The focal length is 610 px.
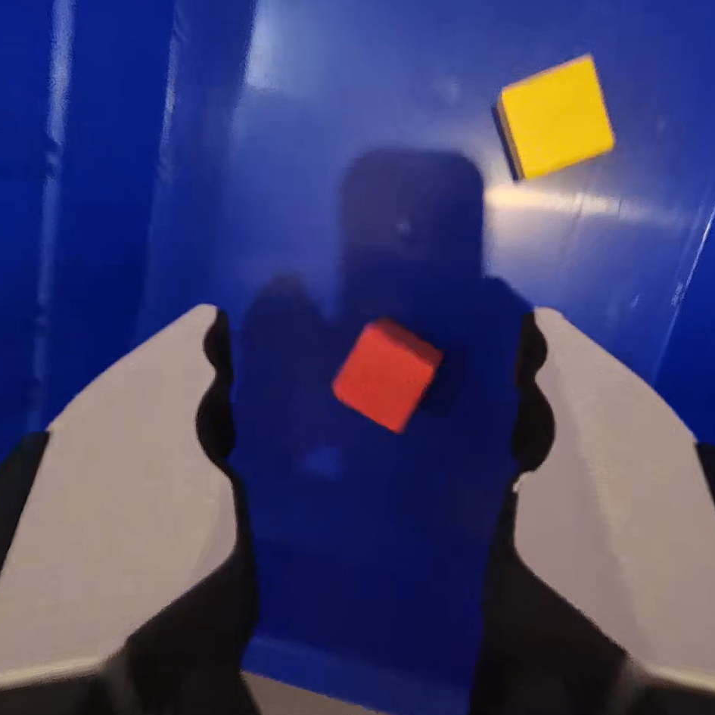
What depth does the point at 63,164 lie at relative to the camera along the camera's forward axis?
17.3 cm

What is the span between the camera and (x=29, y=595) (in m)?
0.068

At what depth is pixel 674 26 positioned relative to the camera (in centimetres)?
17.7

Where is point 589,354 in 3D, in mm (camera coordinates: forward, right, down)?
(109, 43, 0)

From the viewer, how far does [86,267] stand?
0.194m

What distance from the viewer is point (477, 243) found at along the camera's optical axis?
20.3 centimetres

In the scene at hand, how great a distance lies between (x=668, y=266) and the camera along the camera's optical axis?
19.4 centimetres

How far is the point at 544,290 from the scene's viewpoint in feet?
0.665

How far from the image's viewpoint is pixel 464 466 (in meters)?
0.224

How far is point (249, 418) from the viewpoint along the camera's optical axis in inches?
9.21
